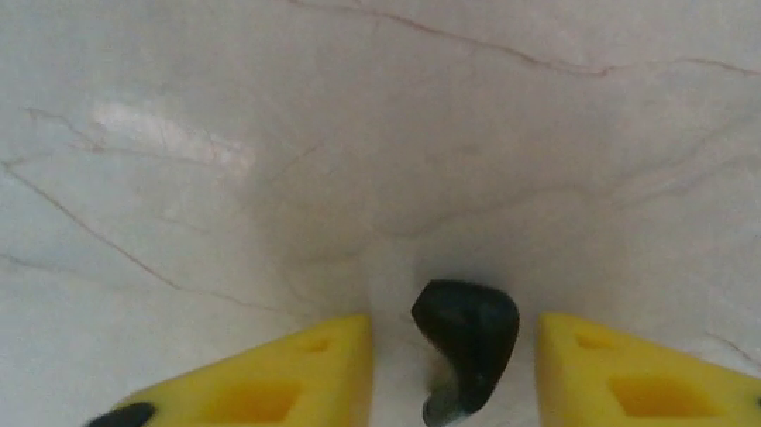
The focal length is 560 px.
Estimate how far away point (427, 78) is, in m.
0.077
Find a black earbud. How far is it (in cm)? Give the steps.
Location: (465, 345)
Endpoints: (461, 281), (476, 412)
Apparent size = √((476 − 461)² + (412 − 281)²) = 132 px
True size ≈ 2.1 cm
Distance from the camera = focal length × true size / apparent size = 560 × 2.1 / 132 = 8.9 cm
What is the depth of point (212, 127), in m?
0.078
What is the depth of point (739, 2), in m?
0.074
